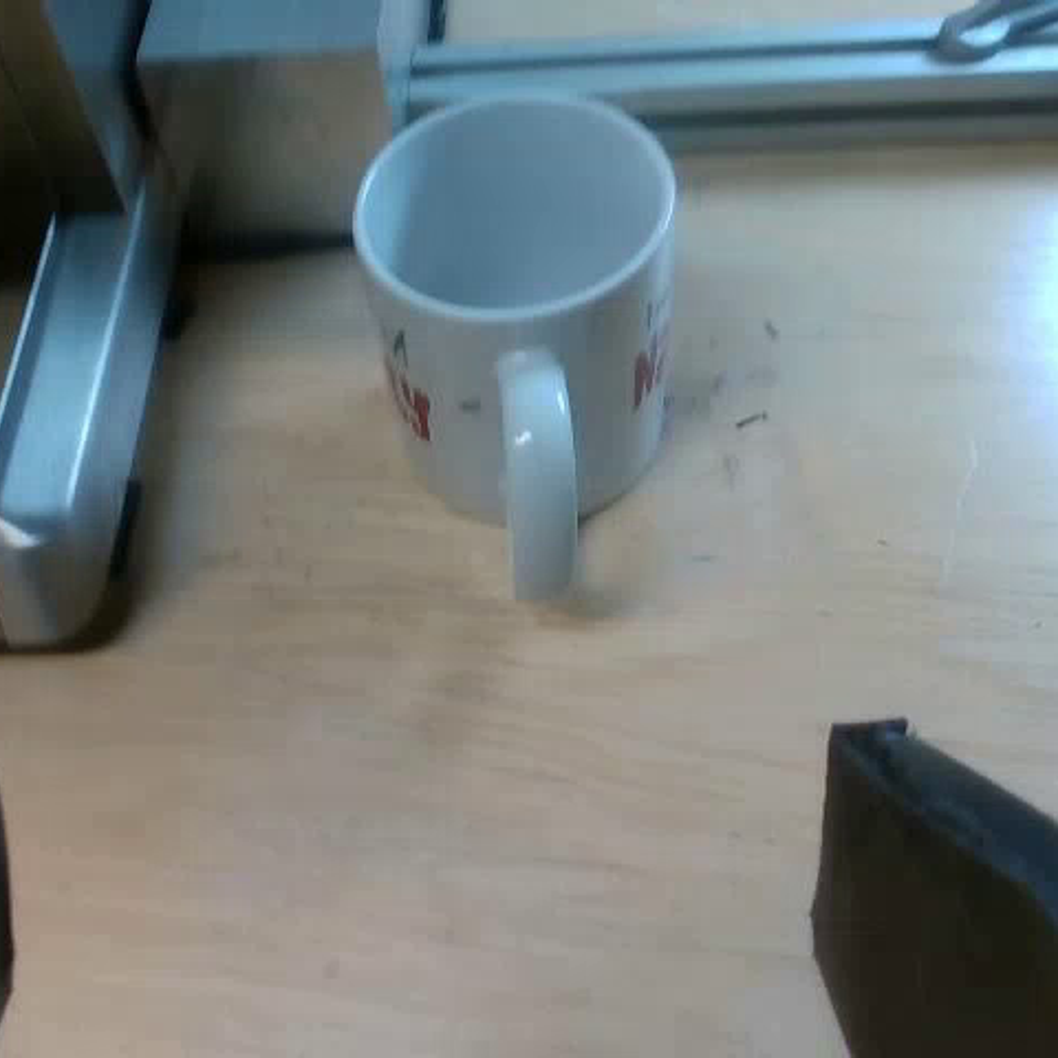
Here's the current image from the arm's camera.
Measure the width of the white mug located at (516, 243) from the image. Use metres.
0.078
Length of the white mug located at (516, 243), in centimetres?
11.9
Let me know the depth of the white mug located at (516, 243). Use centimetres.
40.2
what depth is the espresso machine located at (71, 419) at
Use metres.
0.383
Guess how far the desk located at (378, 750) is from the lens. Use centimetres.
37.2
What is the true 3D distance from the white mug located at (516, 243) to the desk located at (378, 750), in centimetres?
15.6
